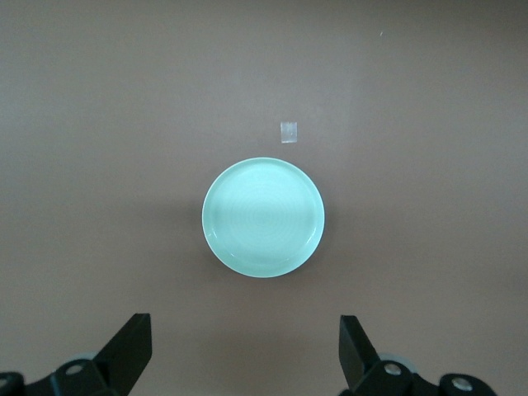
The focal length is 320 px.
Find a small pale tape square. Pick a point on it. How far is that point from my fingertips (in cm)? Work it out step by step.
Where the fingertips would meet: at (246, 322), depth ≈ 16.4 cm
Small pale tape square: at (289, 131), depth ≈ 48.1 cm
Ahead = object depth - fingertip depth = 48.1 - 16.4 = 31.7 cm
Right of the fingertips ≈ 4.4 cm
Down from the fingertips ≈ -16.7 cm
Distance = sqrt(ahead^2 + right^2 + down^2) = sqrt(31.7^2 + 4.4^2 + (-16.7)^2) = 36.1 cm
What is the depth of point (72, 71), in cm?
46.7
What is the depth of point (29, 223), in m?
0.499
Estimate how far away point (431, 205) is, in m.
0.497
